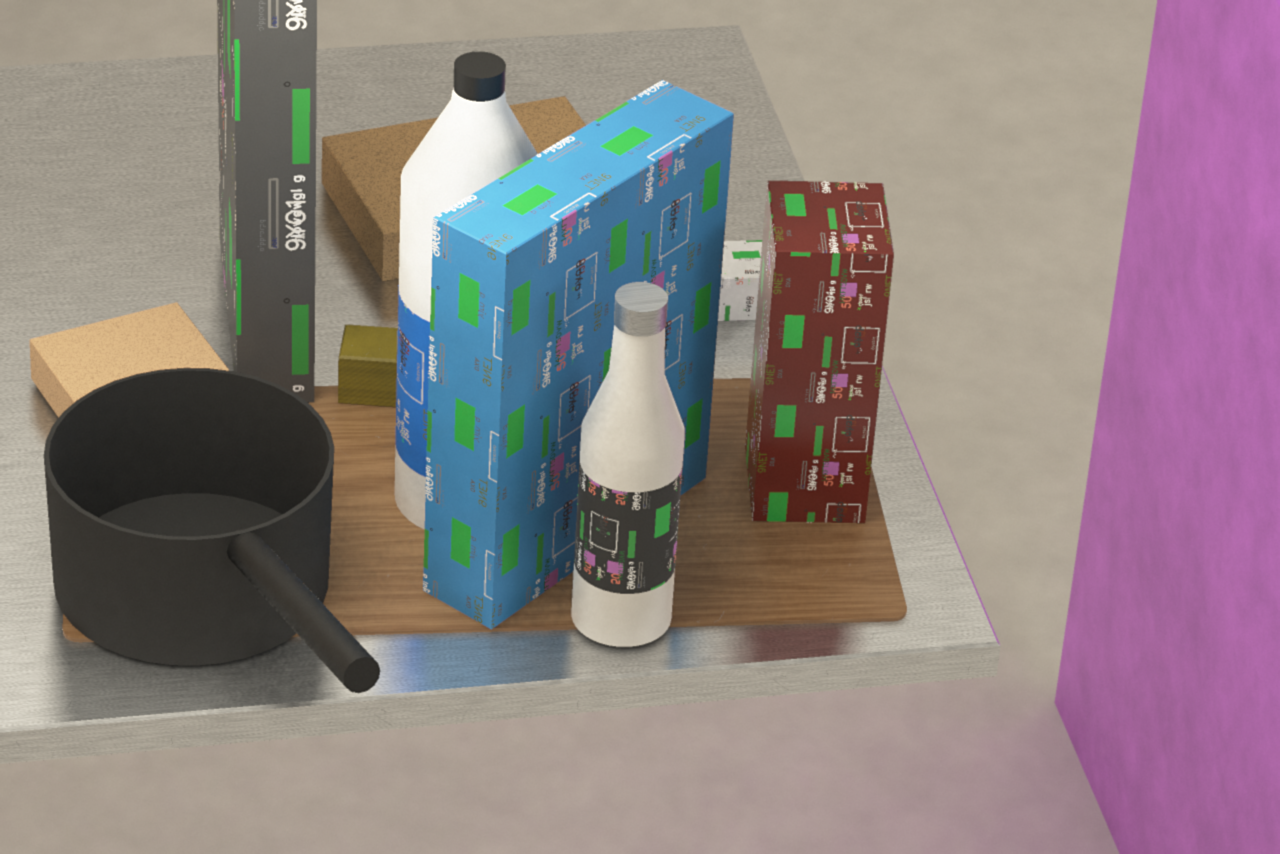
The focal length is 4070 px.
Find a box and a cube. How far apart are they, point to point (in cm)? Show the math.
Box: pixel (555, 331), depth ≈ 233.7 cm
Cube: pixel (368, 366), depth ≈ 257.8 cm
Offset across the image ≈ 12.5 cm
Depth offset = 257.8 − 233.7 = 24.1 cm
Distance = √(offset across the image² + depth offset²) = √(12.5² + 24.1²) = 27.1 cm
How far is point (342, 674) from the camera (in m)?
2.197
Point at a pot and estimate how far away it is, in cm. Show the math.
Location: (195, 485)
Edges: (51, 547), (330, 525)
Span in pixels = √((330 − 51)² + (547 − 525)²) = 280 px
Actual span ≈ 16.3 cm
Distance = focal length × actual span / span in pixels = 4070 × 16.3 / 280 = 236.9 cm
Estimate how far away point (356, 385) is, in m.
2.587
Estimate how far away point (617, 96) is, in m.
2.923
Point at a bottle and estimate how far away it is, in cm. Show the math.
Location: (629, 483)
Edges: (580, 461), (681, 467)
Span in pixels = √((681 − 580)² + (467 − 461)²) = 101 px
Actual span ≈ 5.8 cm
Distance = focal length × actual span / span in pixels = 4070 × 5.8 / 101 = 233.7 cm
